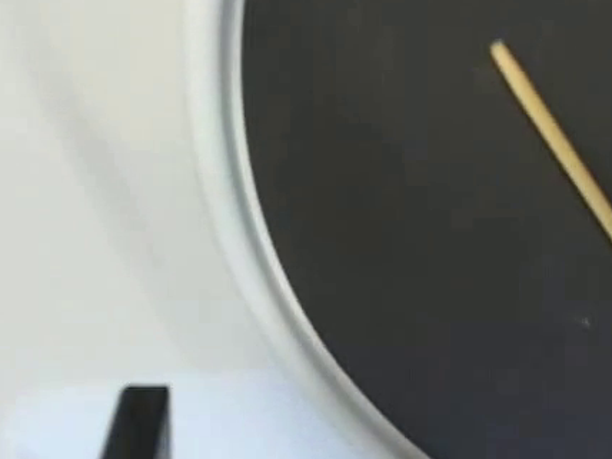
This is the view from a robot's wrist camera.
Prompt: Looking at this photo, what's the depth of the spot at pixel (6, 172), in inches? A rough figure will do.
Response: 15 in

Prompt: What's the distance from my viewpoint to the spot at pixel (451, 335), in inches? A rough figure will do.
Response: 14 in

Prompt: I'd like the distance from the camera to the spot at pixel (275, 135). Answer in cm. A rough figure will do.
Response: 33 cm

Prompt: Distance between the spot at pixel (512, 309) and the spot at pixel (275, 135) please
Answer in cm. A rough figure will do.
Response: 10 cm

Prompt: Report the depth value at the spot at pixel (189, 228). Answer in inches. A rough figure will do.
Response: 15 in

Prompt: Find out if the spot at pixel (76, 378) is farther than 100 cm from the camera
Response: no

